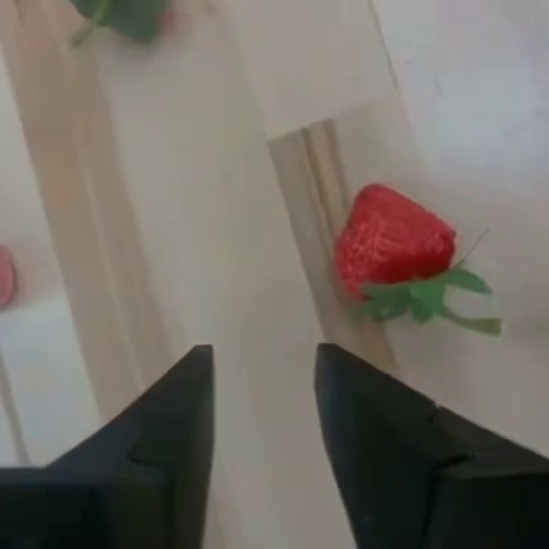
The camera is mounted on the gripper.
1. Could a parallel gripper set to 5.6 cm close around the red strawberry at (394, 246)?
yep
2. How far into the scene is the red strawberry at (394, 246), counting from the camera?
around 13.5 cm
